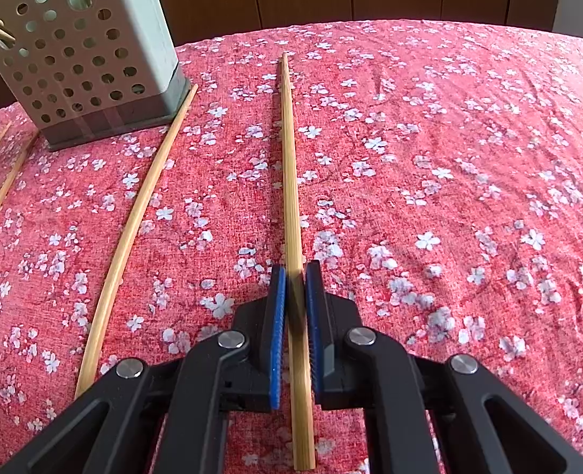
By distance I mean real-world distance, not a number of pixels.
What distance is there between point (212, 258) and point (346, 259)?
59 millimetres

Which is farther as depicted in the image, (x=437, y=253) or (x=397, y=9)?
(x=397, y=9)

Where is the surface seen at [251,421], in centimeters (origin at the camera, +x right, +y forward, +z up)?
(-1.4, 10.7, -6.8)

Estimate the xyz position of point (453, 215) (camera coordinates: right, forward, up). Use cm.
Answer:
(7.6, 14.2, 0.8)

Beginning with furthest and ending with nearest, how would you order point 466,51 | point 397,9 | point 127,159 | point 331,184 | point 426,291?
point 397,9 → point 466,51 → point 127,159 → point 331,184 → point 426,291

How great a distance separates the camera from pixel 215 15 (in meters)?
1.065

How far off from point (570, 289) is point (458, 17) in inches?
60.74

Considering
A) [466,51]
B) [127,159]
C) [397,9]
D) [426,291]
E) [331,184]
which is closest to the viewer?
[426,291]

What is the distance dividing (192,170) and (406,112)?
0.134 meters

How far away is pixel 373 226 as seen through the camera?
14.4 cm

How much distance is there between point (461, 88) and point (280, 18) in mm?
1205

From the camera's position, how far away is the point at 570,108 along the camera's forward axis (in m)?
0.176

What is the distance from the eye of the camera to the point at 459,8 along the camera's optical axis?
106.4 centimetres

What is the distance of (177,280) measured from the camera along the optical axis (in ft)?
0.465

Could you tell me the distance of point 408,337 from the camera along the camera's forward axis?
0.381 feet

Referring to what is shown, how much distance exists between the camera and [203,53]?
264mm

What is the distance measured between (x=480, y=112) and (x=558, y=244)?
0.342 feet

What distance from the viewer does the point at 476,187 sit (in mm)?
149

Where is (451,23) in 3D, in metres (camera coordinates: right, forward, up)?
(0.169, 0.261, 0.217)

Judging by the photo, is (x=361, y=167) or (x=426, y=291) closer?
(x=426, y=291)

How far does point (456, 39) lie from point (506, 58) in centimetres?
5.2

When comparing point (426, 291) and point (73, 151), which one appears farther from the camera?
point (73, 151)

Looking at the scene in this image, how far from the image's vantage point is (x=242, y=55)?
0.816ft
